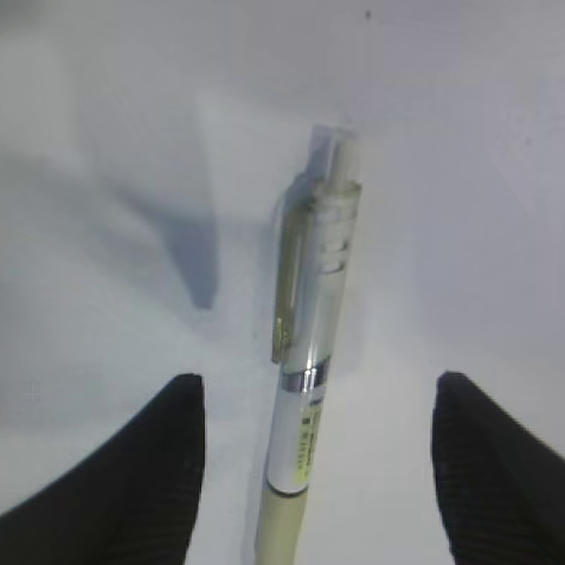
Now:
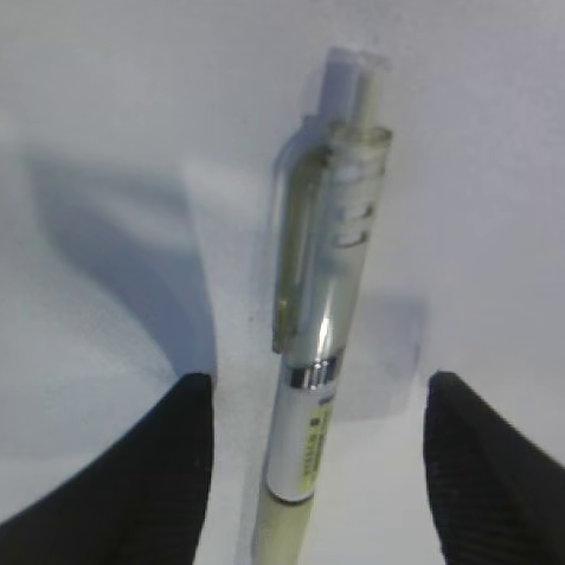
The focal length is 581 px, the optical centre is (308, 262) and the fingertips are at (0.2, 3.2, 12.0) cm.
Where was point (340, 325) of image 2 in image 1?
[326, 338]
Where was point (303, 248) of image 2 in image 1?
[296, 275]
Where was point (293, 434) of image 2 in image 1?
[287, 431]
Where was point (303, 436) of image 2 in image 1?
[297, 433]
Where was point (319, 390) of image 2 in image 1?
[310, 393]
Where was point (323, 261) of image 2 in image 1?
[311, 285]
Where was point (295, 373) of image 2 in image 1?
[289, 379]
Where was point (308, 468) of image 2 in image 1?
[301, 463]
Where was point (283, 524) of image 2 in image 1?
[281, 515]
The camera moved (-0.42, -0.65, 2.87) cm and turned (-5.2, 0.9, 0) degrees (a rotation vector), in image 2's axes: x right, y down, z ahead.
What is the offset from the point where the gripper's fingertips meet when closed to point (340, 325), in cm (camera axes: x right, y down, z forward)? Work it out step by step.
In image 1: (326, 338)
Lens distortion: small
Without the rotation = (326, 338) rotated by (5.2, -0.9, 0) degrees = (317, 285)
Shift in y = 285 - 325 = -40 px
Pixels from centre = 285 - 262 = 23 px
Depth = (focal length * move down - pixels from centre * move ahead) / shift = (581 * (-0.65) - 23 * 2.87) / (-40) = (-377.65 - 66.01) / (-40) = -443.66 / (-40) = 11.1 cm
Right of the camera = (x - centre x) * depth / focal length = (340 - 308) * 11.1 / 581 = 0.6 cm
Down from the camera = (y - centre y) * depth / focal length = (325 - 262) * 11.1 / 581 = 1.2 cm
From the fingertips = (right, down, depth) - fingertips = (0.6, 1.2, 11.1) - (0.2, 3.2, 12.0) = (0.4, -2.0, -0.9) cm
Would the fingertips close on that exact spot? no
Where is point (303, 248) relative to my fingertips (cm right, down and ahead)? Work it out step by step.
In image 1: (296, 275)
Lens distortion: small
Without the rotation = (296, 275) rotated by (5.2, -0.9, 0) degrees = (287, 222)
Shift in y = 222 - 248 = -26 px
Pixels from centre = 222 - 262 = -40 px
Depth = (focal length * move down - pixels from centre * move ahead) / shift = (581 * (-0.65) - (-40) * 2.87) / (-26) = (-377.65 - (-114.8)) / (-26) = -262.85 / (-26) = 10.1 cm
Right of the camera = (x - centre x) * depth / focal length = (303 - 308) * 10.1 / 581 = -0.1 cm
Down from the camera = (y - centre y) * depth / focal length = (248 - 262) * 10.1 / 581 = -0.2 cm
From the fingertips = (right, down, depth) - fingertips = (-0.1, -0.2, 10.1) - (0.2, 3.2, 12.0) = (-0.3, -3.4, -1.9) cm
Would the fingertips close on that exact spot? no
